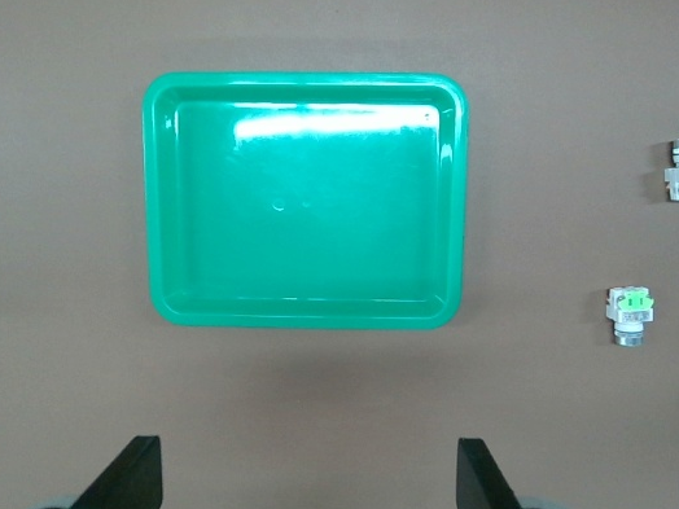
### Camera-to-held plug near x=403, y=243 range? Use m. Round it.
I can't tell, because I don't see any held plug.

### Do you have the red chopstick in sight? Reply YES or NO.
NO

